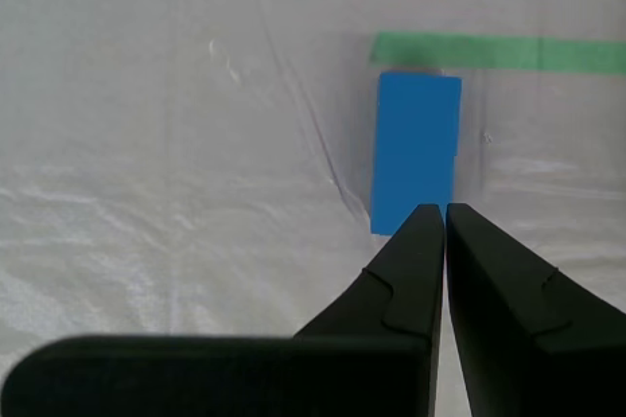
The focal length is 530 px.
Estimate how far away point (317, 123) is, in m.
0.29
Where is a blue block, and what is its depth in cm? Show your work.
Location: (416, 152)
Endpoints: (374, 152), (455, 157)
Size in pixels = √((455 − 374)² + (157 − 152)²) = 81 px
True size ≈ 4.0 cm
Distance from the camera = focal length × true size / size in pixels = 530 × 4.0 / 81 = 26.2 cm
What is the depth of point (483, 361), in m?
0.07
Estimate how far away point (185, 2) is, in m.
0.28
